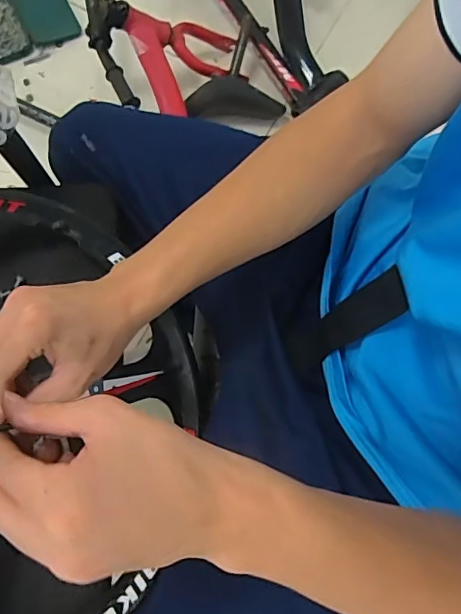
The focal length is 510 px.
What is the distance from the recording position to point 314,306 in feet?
1.622

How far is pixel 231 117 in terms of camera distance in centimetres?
105.1

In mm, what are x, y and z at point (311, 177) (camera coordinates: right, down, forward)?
(52, -93, 372)

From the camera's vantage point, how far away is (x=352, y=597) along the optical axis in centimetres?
27.0

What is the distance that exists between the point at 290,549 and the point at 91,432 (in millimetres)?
111

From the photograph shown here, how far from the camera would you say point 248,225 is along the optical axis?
37.3 cm

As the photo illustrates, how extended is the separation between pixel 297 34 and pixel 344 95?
35.05 inches

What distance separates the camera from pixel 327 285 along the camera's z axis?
480 mm

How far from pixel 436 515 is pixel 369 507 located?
0.041 meters

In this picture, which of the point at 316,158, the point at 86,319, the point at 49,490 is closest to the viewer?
the point at 49,490

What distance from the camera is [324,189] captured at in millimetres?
379

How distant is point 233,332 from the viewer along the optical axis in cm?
49.7

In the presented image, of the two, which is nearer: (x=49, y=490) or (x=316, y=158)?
(x=49, y=490)

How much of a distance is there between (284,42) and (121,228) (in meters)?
0.813

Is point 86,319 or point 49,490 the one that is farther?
point 86,319

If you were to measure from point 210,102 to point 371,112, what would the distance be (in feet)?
2.409

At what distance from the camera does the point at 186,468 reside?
24.3 cm

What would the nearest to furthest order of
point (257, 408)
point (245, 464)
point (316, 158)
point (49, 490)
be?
point (49, 490)
point (245, 464)
point (316, 158)
point (257, 408)

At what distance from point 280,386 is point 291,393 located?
0.040ft

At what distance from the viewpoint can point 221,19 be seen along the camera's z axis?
1.324m

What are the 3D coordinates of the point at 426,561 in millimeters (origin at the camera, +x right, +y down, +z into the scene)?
(89, 121, 271)

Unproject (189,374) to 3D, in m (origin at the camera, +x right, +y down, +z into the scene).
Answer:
(-0.052, 0.071, 0.546)

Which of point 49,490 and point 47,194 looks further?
point 47,194
